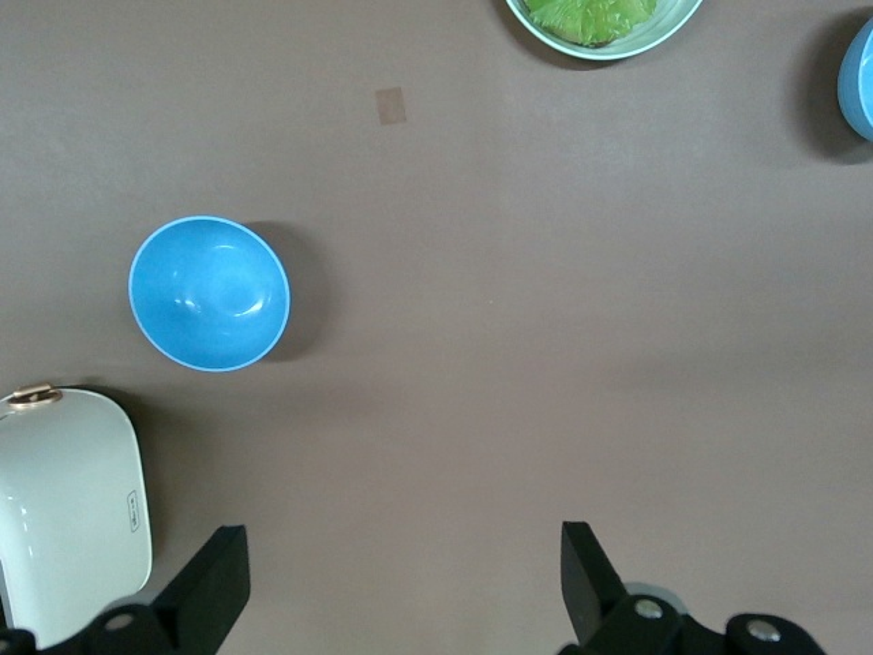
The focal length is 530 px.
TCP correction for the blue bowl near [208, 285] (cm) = left 20.6; up 7.7
